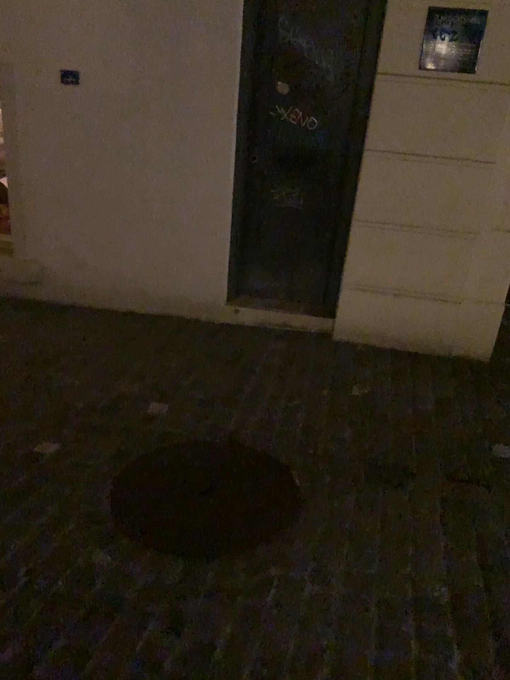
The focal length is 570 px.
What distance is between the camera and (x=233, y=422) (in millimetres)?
2596

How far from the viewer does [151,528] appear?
1910 millimetres

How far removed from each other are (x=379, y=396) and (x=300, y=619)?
4.81 ft

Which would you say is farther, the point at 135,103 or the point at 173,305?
the point at 173,305

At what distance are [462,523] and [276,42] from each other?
266cm

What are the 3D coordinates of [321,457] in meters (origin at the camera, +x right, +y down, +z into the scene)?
(0.28, 0.52, 2.39)

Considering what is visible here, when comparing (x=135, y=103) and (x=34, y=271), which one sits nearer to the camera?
(x=135, y=103)

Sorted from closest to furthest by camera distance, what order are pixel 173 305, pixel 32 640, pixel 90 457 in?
pixel 32 640, pixel 90 457, pixel 173 305

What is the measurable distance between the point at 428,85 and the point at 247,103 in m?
1.03

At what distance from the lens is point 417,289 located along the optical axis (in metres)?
3.29

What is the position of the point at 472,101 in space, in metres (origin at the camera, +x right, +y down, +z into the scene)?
(1.11, -1.17, 2.87)

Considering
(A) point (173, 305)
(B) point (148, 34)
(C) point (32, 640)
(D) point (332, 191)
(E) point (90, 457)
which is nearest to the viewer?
(C) point (32, 640)

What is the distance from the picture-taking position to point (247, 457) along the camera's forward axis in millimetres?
2367

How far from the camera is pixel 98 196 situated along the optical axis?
11.5ft

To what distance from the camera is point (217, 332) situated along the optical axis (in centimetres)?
345

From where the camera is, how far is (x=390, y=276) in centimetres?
329

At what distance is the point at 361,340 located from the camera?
3445 mm

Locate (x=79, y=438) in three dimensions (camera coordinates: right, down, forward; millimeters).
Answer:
(-740, 449, 2404)

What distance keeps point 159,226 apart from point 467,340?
1.98 meters

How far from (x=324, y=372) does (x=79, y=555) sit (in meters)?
1.68

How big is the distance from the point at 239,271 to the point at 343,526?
2.05m

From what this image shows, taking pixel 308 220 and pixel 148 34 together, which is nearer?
pixel 148 34

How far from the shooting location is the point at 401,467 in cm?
236
